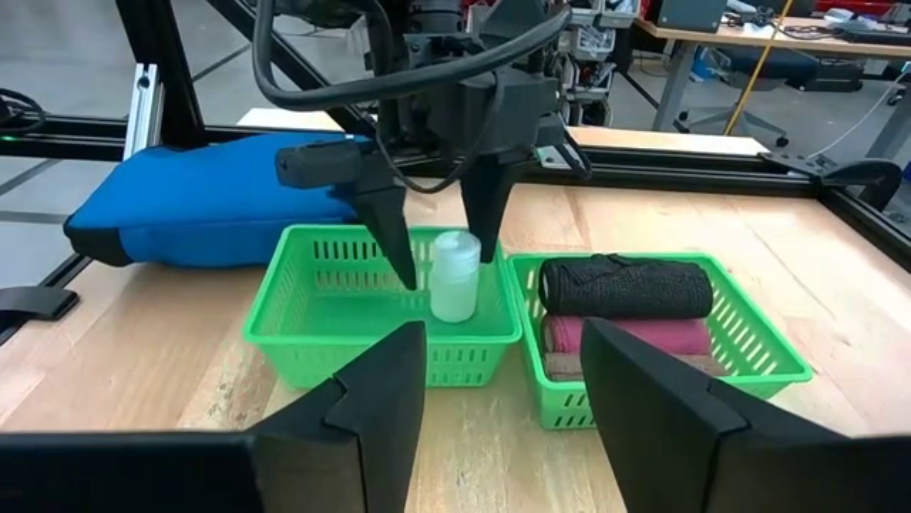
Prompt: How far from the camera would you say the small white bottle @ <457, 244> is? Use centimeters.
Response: 30.5 cm

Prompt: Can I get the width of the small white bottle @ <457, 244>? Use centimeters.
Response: 3.2 cm

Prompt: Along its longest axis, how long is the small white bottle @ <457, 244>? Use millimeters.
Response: 65 mm

